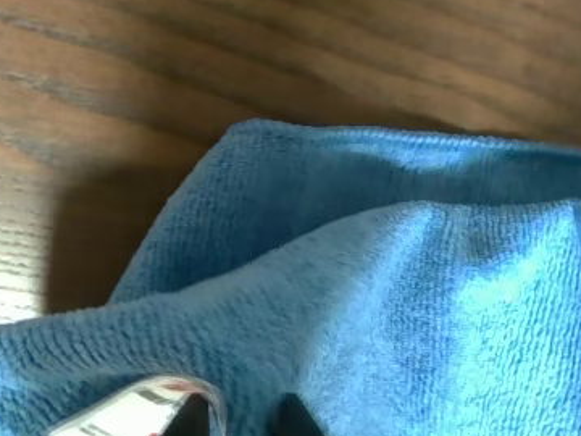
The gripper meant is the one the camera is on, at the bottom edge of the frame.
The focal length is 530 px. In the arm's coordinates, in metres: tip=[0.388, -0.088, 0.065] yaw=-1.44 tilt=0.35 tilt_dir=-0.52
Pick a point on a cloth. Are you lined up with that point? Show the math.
Cloth: pixel (483, 288)
Where the gripper would land: (233, 418)
Offset right in the picture ≈ 0.091 m
Offset up in the picture ≈ 0.004 m
Picture right, in the arm's axes = (cos(yaw), sin(yaw)) = (cos(-1.44), sin(-1.44)) = (0.130, -0.991)
Picture up, in the arm's axes = (-sin(yaw), cos(yaw)) = (0.991, 0.130)
Move = offset right · picture right + offset up · picture up = 0.091 · (0.130, -0.991) + 0.004 · (0.991, 0.130) = (0.016, -0.090) m
Target = tip + move = (0.388, -0.088) + (0.016, -0.090) = (0.404, -0.178) m
Distance to move = √(0.016² + (-0.090)²) = 0.091 m
Lined up (within 0.02 m)? 0.091 ≥ 0.02, so no
